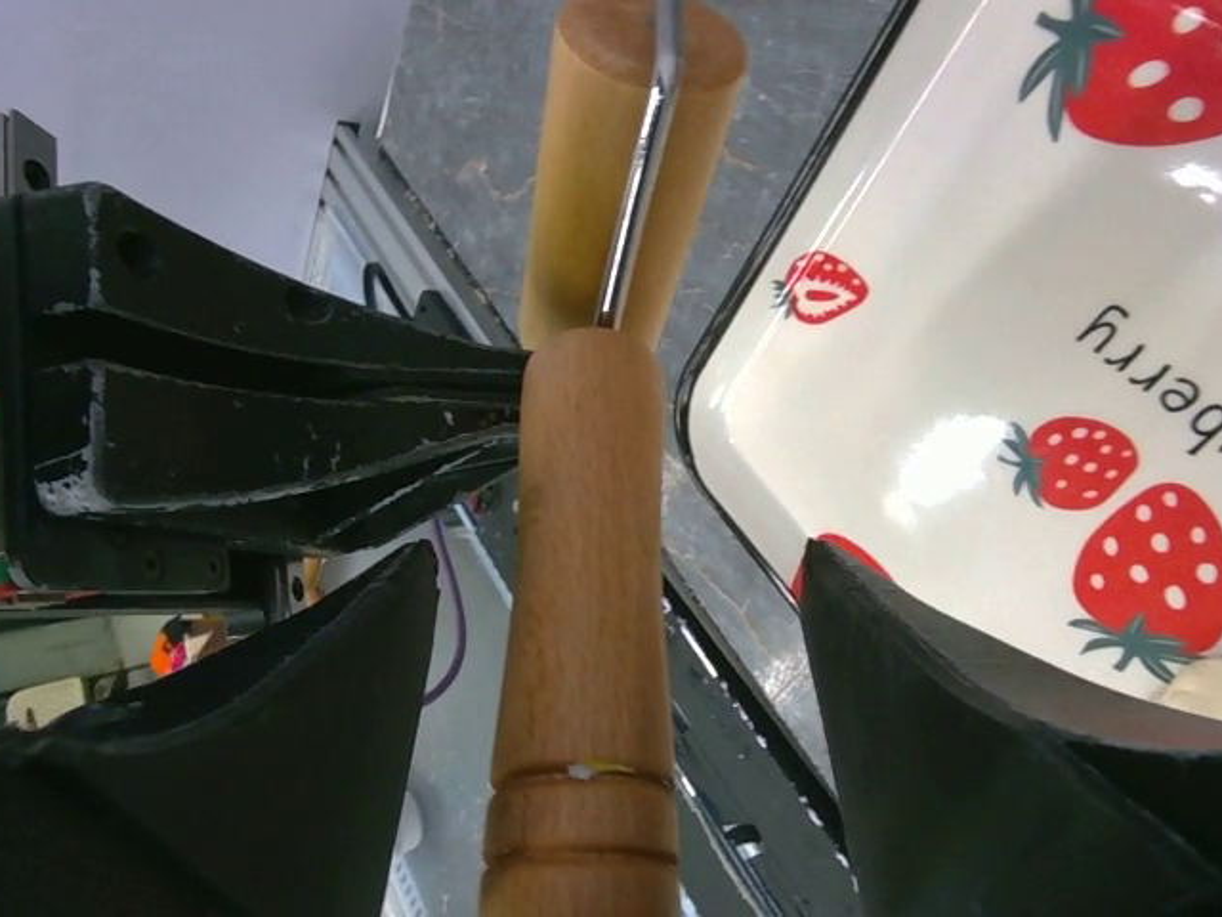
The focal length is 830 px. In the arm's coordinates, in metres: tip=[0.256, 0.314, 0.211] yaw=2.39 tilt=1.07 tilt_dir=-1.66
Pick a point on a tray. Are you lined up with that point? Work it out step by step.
Tray: pixel (1060, 381)
Spot straight below the gripper: (619, 556)
Gap right in the image ≈ -0.003 m
Gap up in the image ≈ 0.029 m
Image right, in the arm's axes = (cos(yaw), sin(yaw)) = (cos(2.39), sin(2.39)) = (-0.731, 0.683)
Image up, in the arm's axes = (-sin(yaw), cos(yaw)) = (-0.683, -0.731)
Move = gap right · image right + gap up · image up = -0.003 · (-0.731, 0.683) + 0.029 · (-0.683, -0.731) = (-0.018, -0.023) m
Target = tip + move = (0.256, 0.314) + (-0.018, -0.023) = (0.238, 0.291) m
Distance to move = √((-0.018)² + (-0.023)²) = 0.029 m
Lined up (within 0.02 m)? 0.029 ≥ 0.02, so no
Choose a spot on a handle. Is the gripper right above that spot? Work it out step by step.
Handle: pixel (581, 772)
Spot straight below the gripper: (619, 556)
Gap right in the image ≈ 0.023 m, after correcting for the viewing angle (in raw pixels, the point is left of the landing spot)
Gap up in the image ≈ -0.023 m
Image right, in the arm's axes = (cos(yaw), sin(yaw)) = (cos(2.39), sin(2.39)) = (-0.731, 0.683)
Image up, in the arm's axes = (-sin(yaw), cos(yaw)) = (-0.683, -0.731)
Move = gap right · image right + gap up · image up = 0.023 · (-0.731, 0.683) + (-0.023) · (-0.683, -0.731) = (-0.001, 0.033) m
Target = tip + move = (0.256, 0.314) + (-0.001, 0.033) = (0.255, 0.347) m
Distance to move = √((-0.001)² + 0.033²) = 0.033 m
Lined up (within 0.02 m)? 0.033 ≥ 0.02, so no
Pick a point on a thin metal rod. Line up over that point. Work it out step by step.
Thin metal rod: pixel (667, 58)
Spot straight below the gripper: (619, 556)
Gap right in the image ≈ -0.007 m, after correcting for the viewing angle (in raw pixels, the point is right of the landing spot)
Gap up in the image ≈ 0.093 m
Image right, in the arm's axes = (cos(yaw), sin(yaw)) = (cos(2.39), sin(2.39)) = (-0.731, 0.683)
Image up, in the arm's axes = (-sin(yaw), cos(yaw)) = (-0.683, -0.731)
Move = gap right · image right + gap up · image up = -0.007 · (-0.731, 0.683) + 0.093 · (-0.683, -0.731) = (-0.058, -0.073) m
Target = tip + move = (0.256, 0.314) + (-0.058, -0.073) = (0.198, 0.241) m
Distance to move = √((-0.058)² + (-0.073)²) = 0.093 m
Lined up already (within 0.02 m)? 0.093 ≥ 0.02, so no
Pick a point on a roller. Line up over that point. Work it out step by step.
Roller: pixel (581, 851)
Spot straight below the gripper: (619, 556)
Gap right in the image ≈ 0.027 m, after correcting for the viewing angle (in raw pixels, the point is left of the landing spot)
Gap up in the image ≈ -0.031 m
Image right, in the arm's axes = (cos(yaw), sin(yaw)) = (cos(2.39), sin(2.39)) = (-0.731, 0.683)
Image up, in the arm's axes = (-sin(yaw), cos(yaw)) = (-0.683, -0.731)
Move = gap right · image right + gap up · image up = 0.027 · (-0.731, 0.683) + (-0.031) · (-0.683, -0.731) = (0.001, 0.041) m
Target = tip + move = (0.256, 0.314) + (0.001, 0.041) = (0.257, 0.355) m
Distance to move = √(0.001² + 0.041²) = 0.041 m
Lined up already (within 0.02 m)? 0.041 ≥ 0.02, so no
